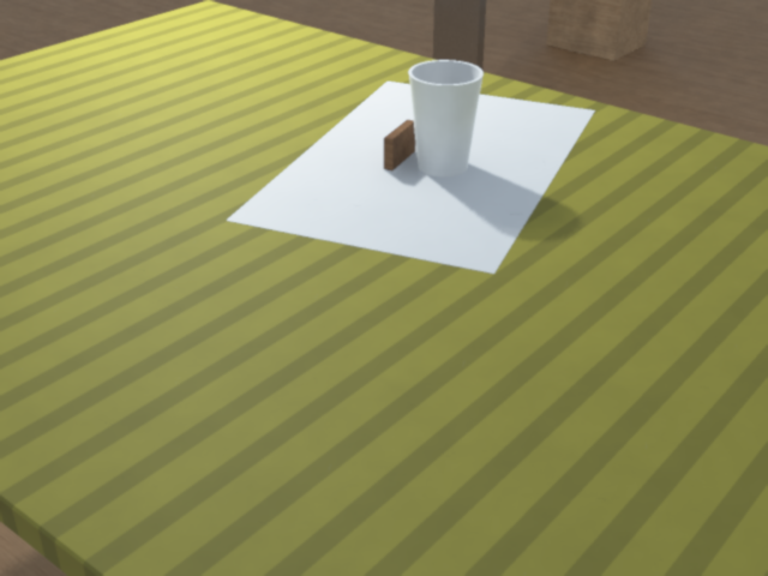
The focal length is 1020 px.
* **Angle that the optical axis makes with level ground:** 31 degrees
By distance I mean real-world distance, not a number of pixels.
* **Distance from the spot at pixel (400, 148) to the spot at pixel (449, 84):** 11 cm
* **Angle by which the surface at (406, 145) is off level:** 90 degrees
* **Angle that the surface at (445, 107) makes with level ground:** 84 degrees
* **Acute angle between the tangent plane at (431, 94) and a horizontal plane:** 84 degrees
